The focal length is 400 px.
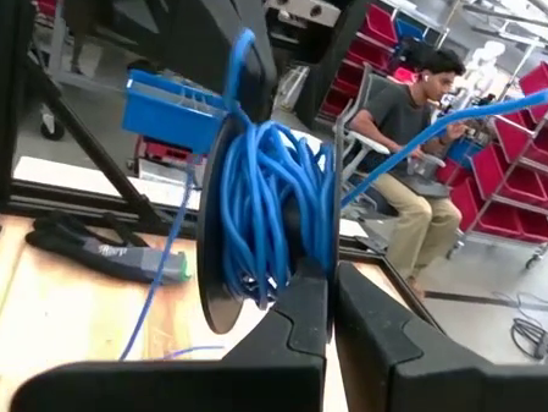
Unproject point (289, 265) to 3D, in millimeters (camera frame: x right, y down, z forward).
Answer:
(5, 17, 115)

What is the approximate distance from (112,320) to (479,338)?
233.5cm

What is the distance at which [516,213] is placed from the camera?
3188 mm

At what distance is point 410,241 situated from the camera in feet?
6.747

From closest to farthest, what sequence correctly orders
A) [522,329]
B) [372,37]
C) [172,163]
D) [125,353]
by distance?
1. [125,353]
2. [172,163]
3. [522,329]
4. [372,37]

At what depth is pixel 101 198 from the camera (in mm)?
675

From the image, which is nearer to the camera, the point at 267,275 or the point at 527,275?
the point at 267,275

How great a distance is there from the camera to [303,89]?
4.930m

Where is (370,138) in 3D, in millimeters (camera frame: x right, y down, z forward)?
(529, -367, 2144)

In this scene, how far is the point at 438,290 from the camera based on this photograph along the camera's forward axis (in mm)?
2583

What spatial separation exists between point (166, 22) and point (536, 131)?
3.207 m

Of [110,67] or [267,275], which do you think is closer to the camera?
[267,275]

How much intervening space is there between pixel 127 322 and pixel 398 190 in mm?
1852

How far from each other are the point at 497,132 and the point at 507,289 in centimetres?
123.4

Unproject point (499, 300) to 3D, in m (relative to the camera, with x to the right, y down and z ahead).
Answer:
(1.658, 0.690, 2.802)

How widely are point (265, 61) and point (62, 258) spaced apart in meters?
0.533

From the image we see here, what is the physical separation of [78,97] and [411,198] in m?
2.397

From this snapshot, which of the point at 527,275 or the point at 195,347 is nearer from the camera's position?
the point at 195,347

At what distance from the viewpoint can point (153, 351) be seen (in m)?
0.482

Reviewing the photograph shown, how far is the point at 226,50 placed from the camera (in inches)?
4.83

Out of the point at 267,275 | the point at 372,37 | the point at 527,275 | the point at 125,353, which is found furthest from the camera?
the point at 372,37

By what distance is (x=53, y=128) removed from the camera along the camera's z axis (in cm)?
231.2

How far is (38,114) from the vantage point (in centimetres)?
250.8
